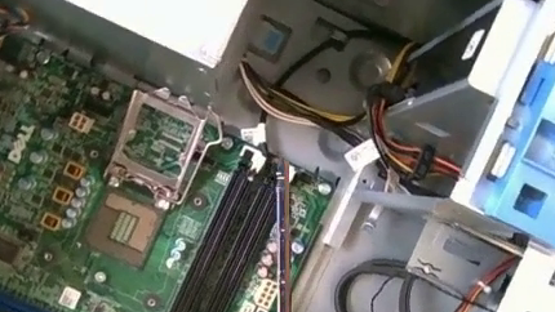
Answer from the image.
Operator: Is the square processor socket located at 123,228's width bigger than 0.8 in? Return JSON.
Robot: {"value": true}
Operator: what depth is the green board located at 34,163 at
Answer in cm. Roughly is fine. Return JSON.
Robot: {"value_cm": 33}
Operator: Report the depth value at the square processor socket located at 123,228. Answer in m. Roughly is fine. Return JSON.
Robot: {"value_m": 0.34}
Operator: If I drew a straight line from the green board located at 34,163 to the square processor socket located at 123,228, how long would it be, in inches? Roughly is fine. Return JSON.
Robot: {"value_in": 3}
